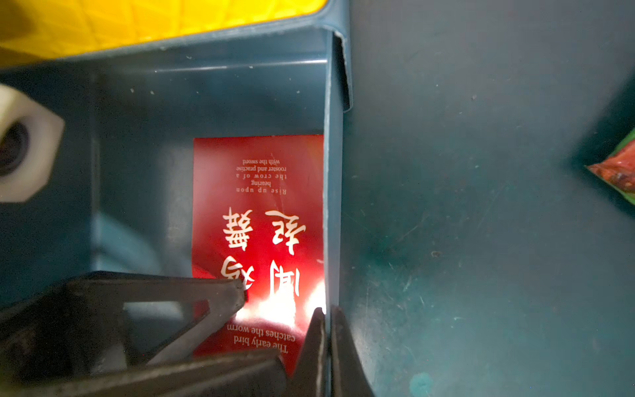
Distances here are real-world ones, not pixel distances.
the point at (425, 324) / the point at (370, 173) distance: 9.1 centimeters
sensor-to-point at (189, 239) distance: 15.8 centimeters
camera depth of the point at (448, 156): 13.2 centimeters
the point at (527, 128) z-depth: 12.6 centimeters
